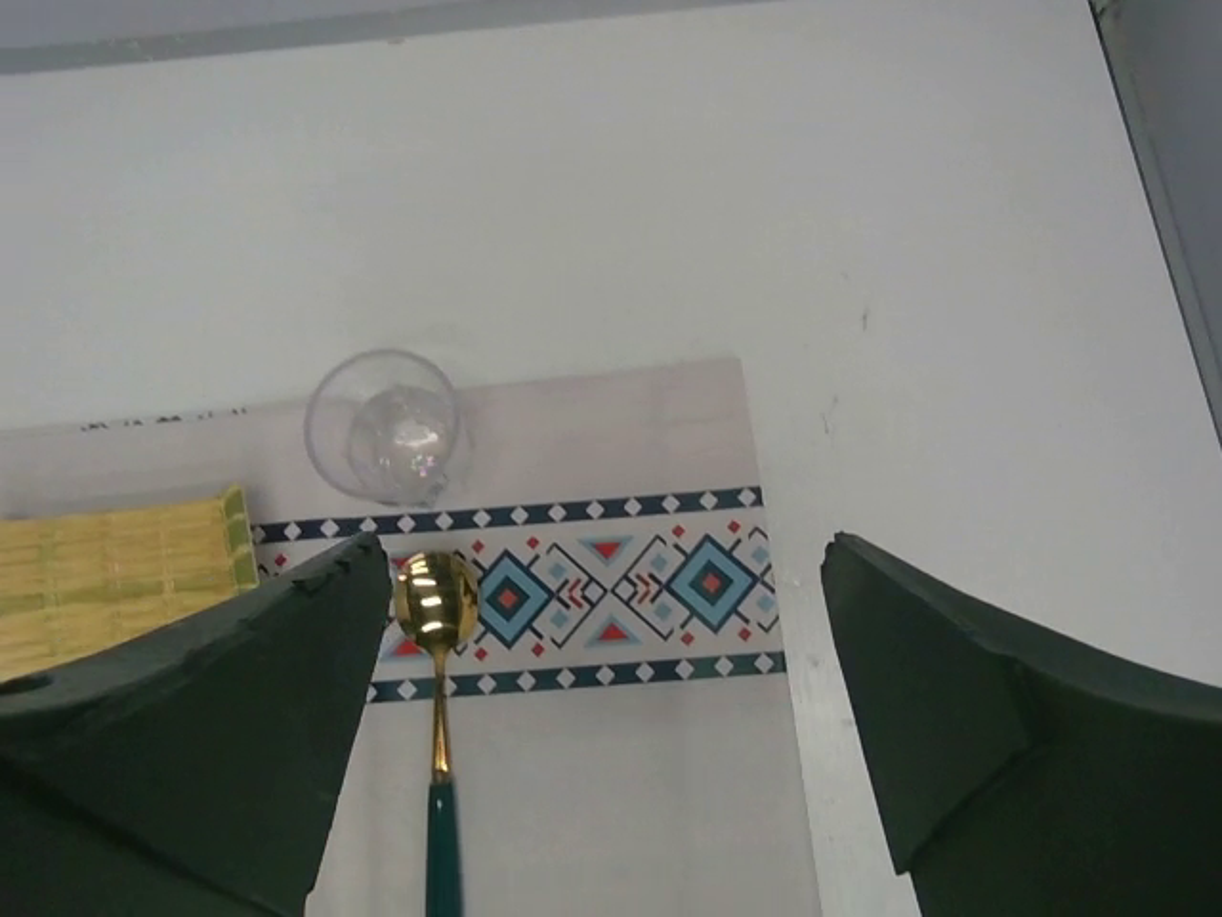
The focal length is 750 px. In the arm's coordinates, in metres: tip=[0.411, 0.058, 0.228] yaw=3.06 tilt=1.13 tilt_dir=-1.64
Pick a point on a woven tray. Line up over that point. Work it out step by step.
Woven tray: pixel (90, 581)
Going straight down, the gripper lands at: (619, 611)
Gap right in the picture ≈ -0.242 m
Gap up in the picture ≈ 0.010 m
Picture right, in the arm's axes = (cos(yaw), sin(yaw)) = (cos(3.06), sin(3.06)) = (-0.997, 0.082)
Picture up, in the arm's axes = (-sin(yaw), cos(yaw)) = (-0.082, -0.997)
Move = gap right * picture right + gap up * picture up = -0.242 * (-0.997, 0.082) + 0.010 * (-0.082, -0.997) = (0.240, -0.030) m
Goal = tip + move = (0.411, 0.058) + (0.240, -0.030) = (0.651, 0.028) m
Length of the move = sqrt(0.240^2 + (-0.030)^2) = 0.242 m
Lined up before moving (within 0.02 m)? 0.242 >= 0.02, so no
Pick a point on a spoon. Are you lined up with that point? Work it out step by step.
Spoon: pixel (434, 591)
Going straight down, the gripper lands at: (619, 611)
Gap right in the picture ≈ -0.083 m
Gap up in the picture ≈ 0.007 m
Picture right, in the arm's axes = (cos(yaw), sin(yaw)) = (cos(3.06), sin(3.06)) = (-0.997, 0.082)
Picture up, in the arm's axes = (-sin(yaw), cos(yaw)) = (-0.082, -0.997)
Move = gap right * picture right + gap up * picture up = -0.083 * (-0.997, 0.082) + 0.007 * (-0.082, -0.997) = (0.082, -0.014) m
Goal = tip + move = (0.411, 0.058) + (0.082, -0.014) = (0.493, 0.044) m
Length of the move = sqrt(0.082^2 + (-0.014)^2) = 0.083 m
Lined up (within 0.02 m)? 0.083 >= 0.02, so no
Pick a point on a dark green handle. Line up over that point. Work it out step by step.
Dark green handle: pixel (443, 879)
Going straight down, the gripper lands at: (619, 611)
Gap right in the picture ≈ -0.077 m
Gap up in the picture ≈ -0.117 m
Picture right, in the arm's axes = (cos(yaw), sin(yaw)) = (cos(3.06), sin(3.06)) = (-0.997, 0.082)
Picture up, in the arm's axes = (-sin(yaw), cos(yaw)) = (-0.082, -0.997)
Move = gap right * picture right + gap up * picture up = -0.077 * (-0.997, 0.082) + (-0.117) * (-0.082, -0.997) = (0.086, 0.110) m
Goal = tip + move = (0.411, 0.058) + (0.086, 0.110) = (0.497, 0.168) m
Length of the move = sqrt(0.086^2 + 0.110^2) = 0.140 m
Lined up before moving (within 0.02 m)? 0.140 >= 0.02, so no
